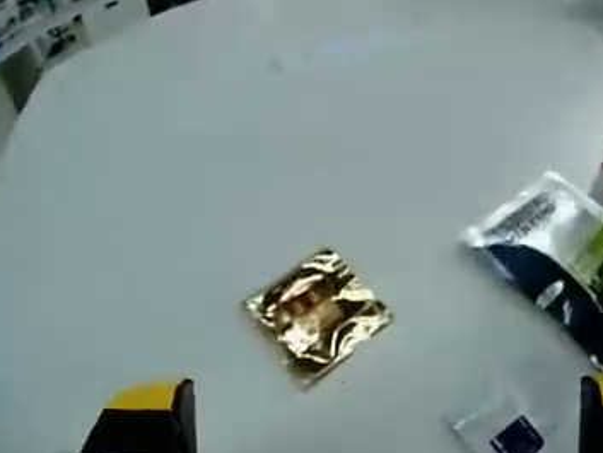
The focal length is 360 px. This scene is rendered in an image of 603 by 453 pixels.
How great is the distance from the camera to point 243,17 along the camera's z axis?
57.0cm

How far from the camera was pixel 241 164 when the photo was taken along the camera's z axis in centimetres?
28.8

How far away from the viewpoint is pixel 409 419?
0.150 m

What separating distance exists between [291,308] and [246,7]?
64.3 centimetres

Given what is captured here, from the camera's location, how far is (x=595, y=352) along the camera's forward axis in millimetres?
142

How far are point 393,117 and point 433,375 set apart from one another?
224mm

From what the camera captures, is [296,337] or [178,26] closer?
[296,337]

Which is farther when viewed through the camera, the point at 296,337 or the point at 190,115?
the point at 190,115

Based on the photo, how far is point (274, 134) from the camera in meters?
0.309

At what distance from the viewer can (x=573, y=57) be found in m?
0.381

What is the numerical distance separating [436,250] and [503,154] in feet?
0.388

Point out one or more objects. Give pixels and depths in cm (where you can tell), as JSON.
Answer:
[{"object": "small clear sachet", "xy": [504, 436]}, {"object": "gold foil sachet", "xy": [315, 313], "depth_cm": 19.5}]

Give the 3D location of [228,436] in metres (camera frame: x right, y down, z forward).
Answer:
(-0.042, 0.104, 0.158)

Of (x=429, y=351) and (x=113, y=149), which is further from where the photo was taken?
(x=113, y=149)

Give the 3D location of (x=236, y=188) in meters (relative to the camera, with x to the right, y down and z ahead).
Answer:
(-0.050, -0.028, 0.271)

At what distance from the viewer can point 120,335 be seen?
204 millimetres

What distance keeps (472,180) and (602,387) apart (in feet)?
0.647

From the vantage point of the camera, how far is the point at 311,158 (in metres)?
0.281
